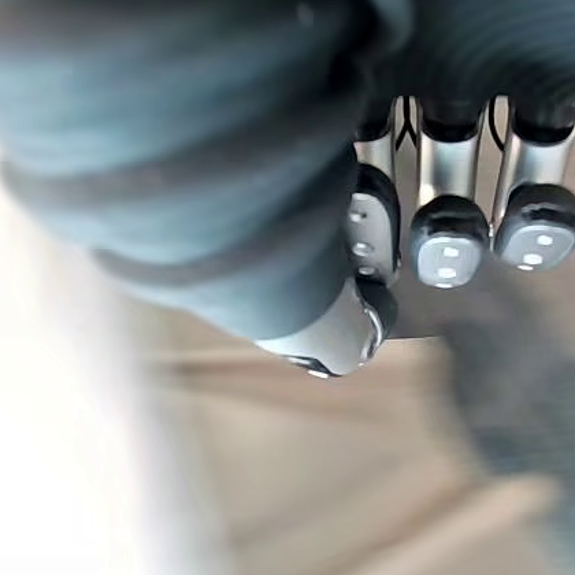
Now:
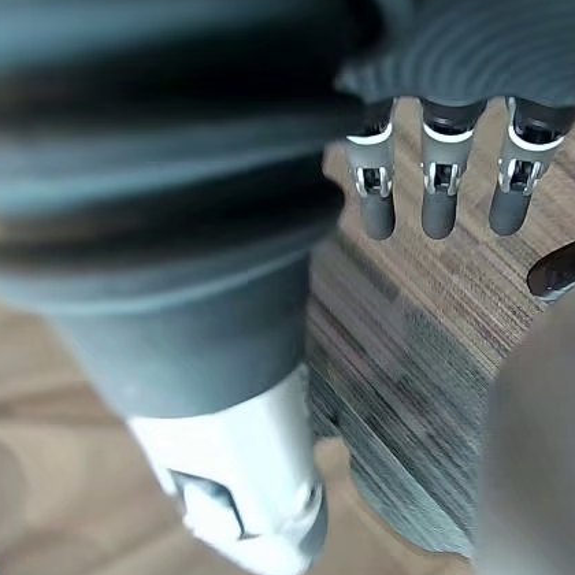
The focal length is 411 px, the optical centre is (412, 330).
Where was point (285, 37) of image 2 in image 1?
on the gripper
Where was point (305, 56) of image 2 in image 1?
on the gripper
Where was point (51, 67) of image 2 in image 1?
on the gripper
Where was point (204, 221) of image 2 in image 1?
on the gripper
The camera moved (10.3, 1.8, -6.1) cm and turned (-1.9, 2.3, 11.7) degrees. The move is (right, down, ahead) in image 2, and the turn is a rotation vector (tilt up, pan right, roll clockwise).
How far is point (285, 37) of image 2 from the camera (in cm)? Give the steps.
Match in image 1: it moves with the camera, so can't triangulate
Estimated depth ~ 4.8 cm
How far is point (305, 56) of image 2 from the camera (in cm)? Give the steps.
Match in image 1: it moves with the camera, so can't triangulate
Estimated depth ~ 5.1 cm
